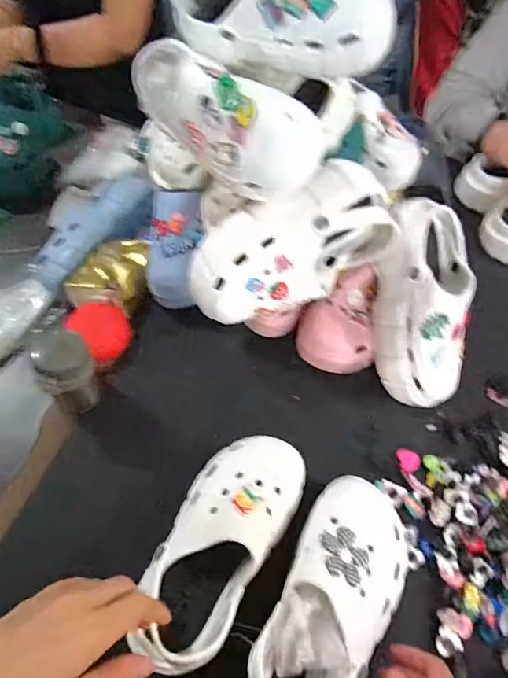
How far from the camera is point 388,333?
590 millimetres

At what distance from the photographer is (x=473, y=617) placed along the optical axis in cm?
50.0

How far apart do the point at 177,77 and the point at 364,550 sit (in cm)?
51.1

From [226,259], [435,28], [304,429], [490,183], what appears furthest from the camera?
[435,28]

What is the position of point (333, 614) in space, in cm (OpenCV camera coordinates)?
(7.3, 25.1, 41.9)

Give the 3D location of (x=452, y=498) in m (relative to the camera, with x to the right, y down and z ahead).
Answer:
(0.235, 0.189, 0.545)

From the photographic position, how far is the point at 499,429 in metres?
0.613

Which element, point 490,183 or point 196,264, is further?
point 490,183

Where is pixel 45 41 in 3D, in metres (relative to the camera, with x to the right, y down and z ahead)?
(-0.402, -0.573, 0.886)

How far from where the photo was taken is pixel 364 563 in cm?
45.3

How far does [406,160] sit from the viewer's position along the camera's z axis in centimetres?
77.4

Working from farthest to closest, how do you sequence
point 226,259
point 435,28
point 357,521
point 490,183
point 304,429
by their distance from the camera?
point 435,28
point 490,183
point 304,429
point 226,259
point 357,521

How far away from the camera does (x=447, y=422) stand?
0.619m

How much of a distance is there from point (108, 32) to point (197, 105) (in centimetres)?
64.6

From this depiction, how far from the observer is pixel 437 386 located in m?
0.573

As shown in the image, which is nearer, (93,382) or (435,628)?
(435,628)

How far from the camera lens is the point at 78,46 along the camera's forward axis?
36.08 inches

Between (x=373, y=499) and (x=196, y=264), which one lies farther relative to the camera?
(x=196, y=264)

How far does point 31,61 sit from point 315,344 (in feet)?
2.867

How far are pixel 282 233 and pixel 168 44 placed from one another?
246mm

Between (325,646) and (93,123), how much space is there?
1072 millimetres

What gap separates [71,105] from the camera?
1.014 meters

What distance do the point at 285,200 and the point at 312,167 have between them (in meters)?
0.053
